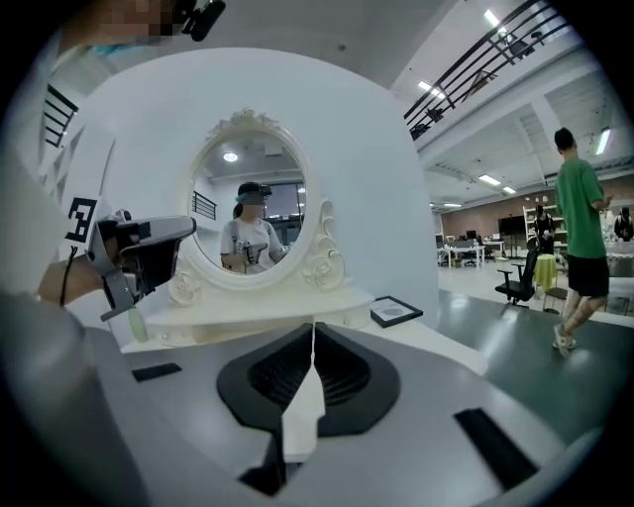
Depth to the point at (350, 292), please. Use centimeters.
Approximately 48.2 cm
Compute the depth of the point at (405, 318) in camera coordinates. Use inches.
Approximately 15.6 in
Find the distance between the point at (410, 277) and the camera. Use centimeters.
Approximately 62.6 cm
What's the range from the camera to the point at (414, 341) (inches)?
Approximately 11.6 in
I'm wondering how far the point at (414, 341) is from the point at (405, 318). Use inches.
Approximately 4.2 in
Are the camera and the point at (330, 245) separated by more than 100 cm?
No
